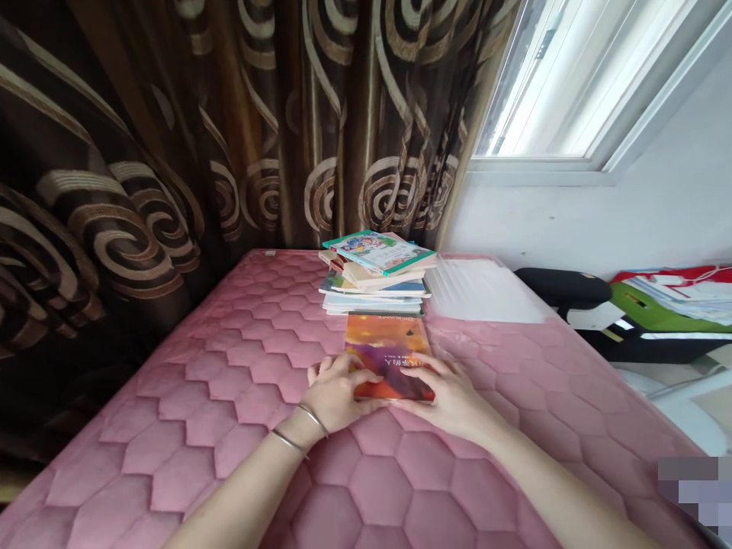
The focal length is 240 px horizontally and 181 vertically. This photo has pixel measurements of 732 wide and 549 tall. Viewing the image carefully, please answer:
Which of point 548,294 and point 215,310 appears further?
point 548,294

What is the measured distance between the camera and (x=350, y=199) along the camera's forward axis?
2.375ft

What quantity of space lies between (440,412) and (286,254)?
2.150 feet

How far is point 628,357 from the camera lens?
123.1 cm

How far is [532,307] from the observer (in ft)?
1.814

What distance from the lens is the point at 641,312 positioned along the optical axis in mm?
1171

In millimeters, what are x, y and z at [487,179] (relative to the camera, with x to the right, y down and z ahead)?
(388, -410, 819)

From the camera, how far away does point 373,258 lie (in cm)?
49.1

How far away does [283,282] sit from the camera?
0.631 metres

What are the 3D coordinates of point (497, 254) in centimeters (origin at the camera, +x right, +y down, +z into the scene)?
(53.5, -10.9, 104.3)

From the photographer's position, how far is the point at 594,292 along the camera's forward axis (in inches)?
36.75

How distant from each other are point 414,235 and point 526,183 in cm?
42.7

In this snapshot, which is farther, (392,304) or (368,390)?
(392,304)

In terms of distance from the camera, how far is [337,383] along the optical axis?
12.21 inches

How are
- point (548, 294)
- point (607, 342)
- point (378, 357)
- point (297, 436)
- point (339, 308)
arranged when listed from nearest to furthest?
point (297, 436) → point (378, 357) → point (339, 308) → point (548, 294) → point (607, 342)

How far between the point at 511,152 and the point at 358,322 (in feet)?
4.152

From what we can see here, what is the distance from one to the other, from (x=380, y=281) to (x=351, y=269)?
0.229 feet

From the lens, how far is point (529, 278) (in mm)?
932

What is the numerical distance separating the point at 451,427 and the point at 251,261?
68.7 centimetres

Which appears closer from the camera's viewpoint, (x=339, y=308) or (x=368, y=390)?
(x=368, y=390)

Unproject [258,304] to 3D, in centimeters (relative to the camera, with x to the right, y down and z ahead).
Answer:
(-25.6, 9.4, 54.7)

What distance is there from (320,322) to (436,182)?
572 millimetres

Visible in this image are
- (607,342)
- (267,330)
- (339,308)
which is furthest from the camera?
(607,342)
